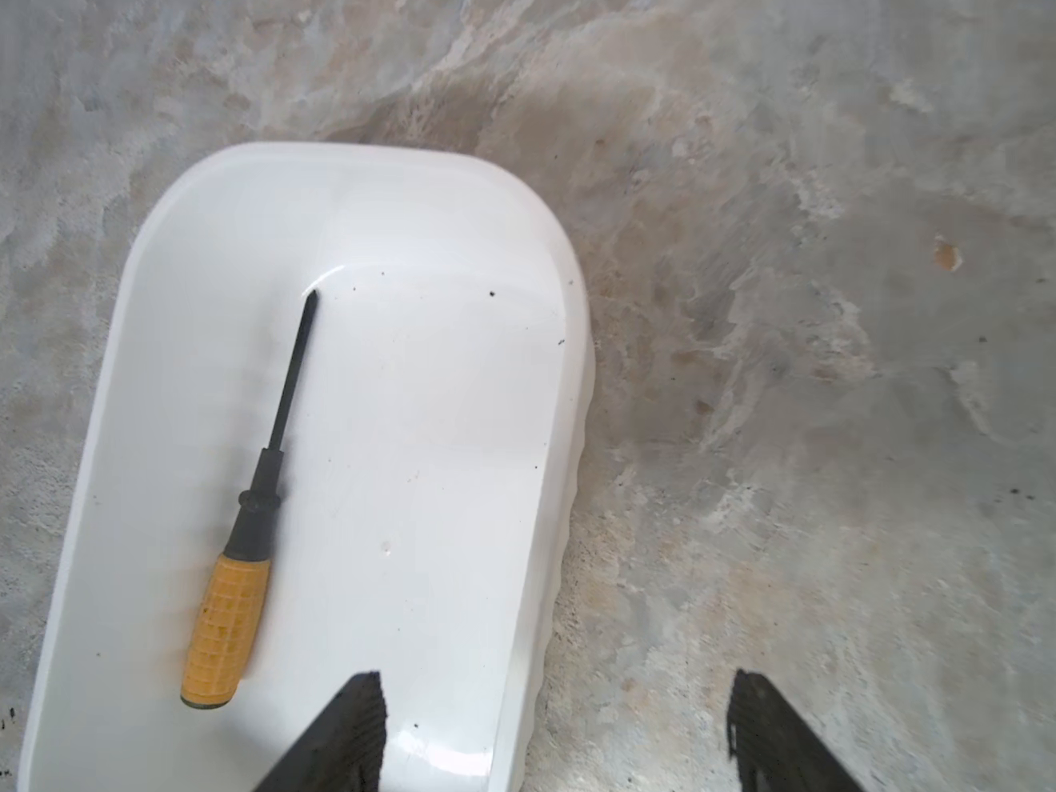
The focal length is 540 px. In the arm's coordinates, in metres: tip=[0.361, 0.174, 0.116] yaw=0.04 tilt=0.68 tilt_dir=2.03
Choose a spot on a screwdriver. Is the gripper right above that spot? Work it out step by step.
Screwdriver: pixel (255, 514)
Where the gripper would land: (645, 578)
Offset right in the image ~ -0.151 m
Offset up in the image ~ 0.019 m
Image right, in the arm's axes = (cos(yaw), sin(yaw)) = (cos(0.04), sin(0.04)) = (0.999, 0.040)
Image up, in the arm's axes = (-sin(yaw), cos(yaw)) = (-0.040, 0.999)
Move = offset right * image right + offset up * image up = -0.151 * (0.999, 0.040) + 0.019 * (-0.040, 0.999) = (-0.152, 0.013) m
New position = tip + move = (0.361, 0.174) + (-0.152, 0.013) = (0.209, 0.187) m
Distance to move = sqrt((-0.152)**2 + 0.013**2) = 0.153 m
Lined up (within 0.02 m)? 0.153 >= 0.02, so no
